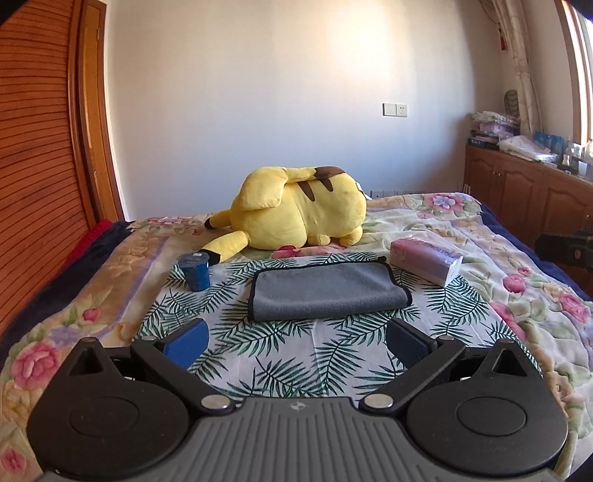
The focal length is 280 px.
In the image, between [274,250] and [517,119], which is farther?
[517,119]

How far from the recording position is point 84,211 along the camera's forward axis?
702mm

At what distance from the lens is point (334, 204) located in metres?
0.732

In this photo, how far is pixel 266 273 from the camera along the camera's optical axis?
59.4 centimetres

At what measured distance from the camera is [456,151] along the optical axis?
1634mm

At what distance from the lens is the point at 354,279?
0.553 m

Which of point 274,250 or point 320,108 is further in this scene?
point 320,108

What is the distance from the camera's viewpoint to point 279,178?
2.336 ft

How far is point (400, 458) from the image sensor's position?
41 millimetres

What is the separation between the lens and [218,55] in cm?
130.2

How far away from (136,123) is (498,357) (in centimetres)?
200.1

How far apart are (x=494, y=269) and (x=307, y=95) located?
141.3cm

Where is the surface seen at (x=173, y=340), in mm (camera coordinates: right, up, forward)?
(-52, -35, 103)

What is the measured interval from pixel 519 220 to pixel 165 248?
5.670 ft

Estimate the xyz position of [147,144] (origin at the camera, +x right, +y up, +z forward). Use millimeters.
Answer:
(-1000, 744, 1514)

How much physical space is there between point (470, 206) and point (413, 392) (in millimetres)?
1138

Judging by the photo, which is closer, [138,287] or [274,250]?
[138,287]

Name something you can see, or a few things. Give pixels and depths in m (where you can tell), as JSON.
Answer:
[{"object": "pink tissue pack", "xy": [426, 261], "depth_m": 0.539}, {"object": "blue cup", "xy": [195, 273], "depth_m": 0.531}, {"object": "yellow plush toy", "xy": [297, 211], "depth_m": 0.733}, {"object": "wooden wardrobe", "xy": [37, 148]}, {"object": "leaf-print cloth", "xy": [282, 356], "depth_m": 0.392}]
